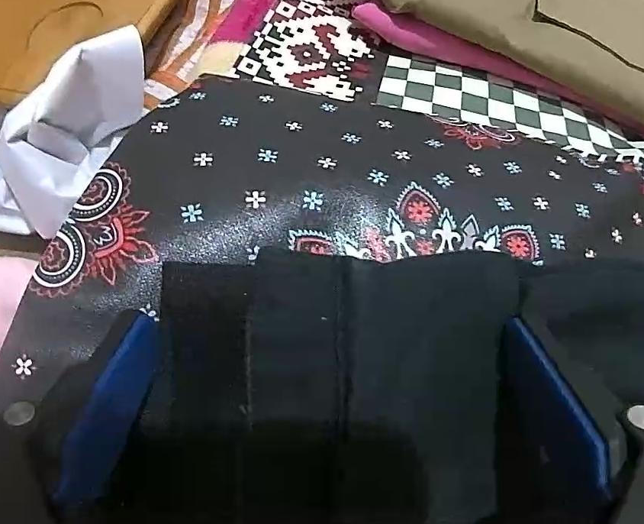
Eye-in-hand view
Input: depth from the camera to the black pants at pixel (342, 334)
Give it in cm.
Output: Somewhere near 10cm.
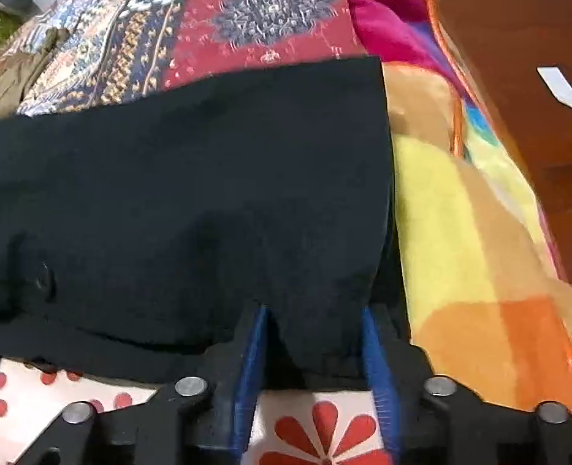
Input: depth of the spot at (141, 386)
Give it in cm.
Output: Somewhere near 13cm.
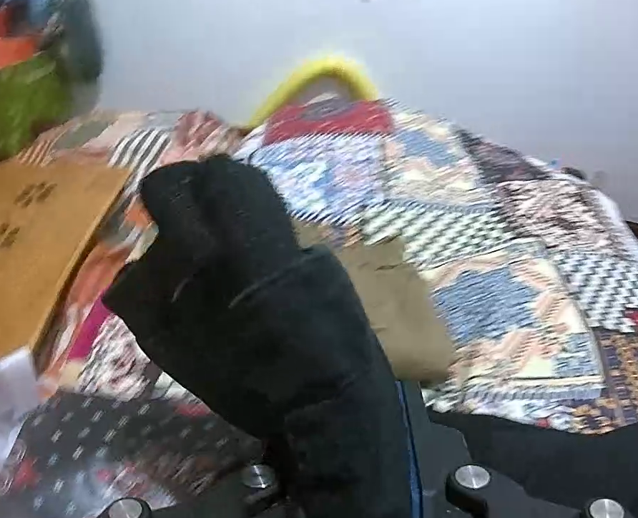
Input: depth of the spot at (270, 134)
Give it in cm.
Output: Somewhere near 81cm.
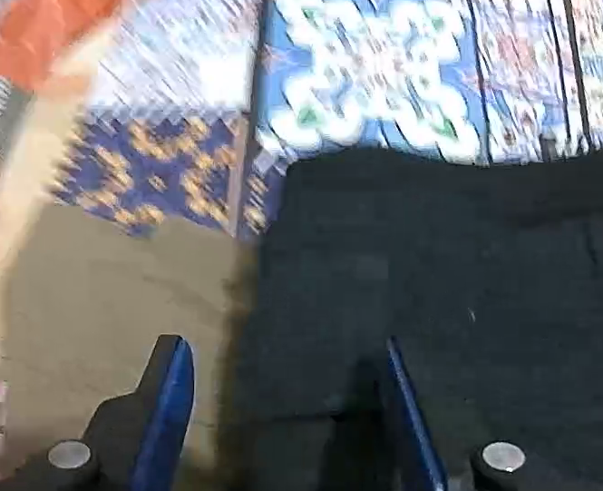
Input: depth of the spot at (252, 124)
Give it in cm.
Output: Somewhere near 29cm.
